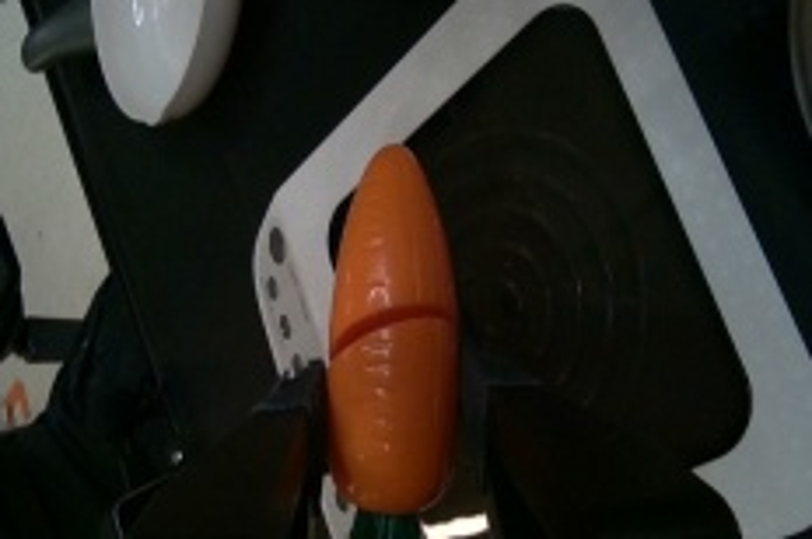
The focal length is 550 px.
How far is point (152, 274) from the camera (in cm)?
34.7
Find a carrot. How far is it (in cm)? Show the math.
Position in the image: (393, 323)
Endpoints: (330, 330), (456, 330)
Span in pixels = 456 - 330 = 126 px
Physical span: about 3.2 cm
Distance = focal length * physical span / span in pixels = 550 * 3.2 / 126 = 14.0 cm
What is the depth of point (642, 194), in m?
0.166
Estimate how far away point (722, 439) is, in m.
0.158
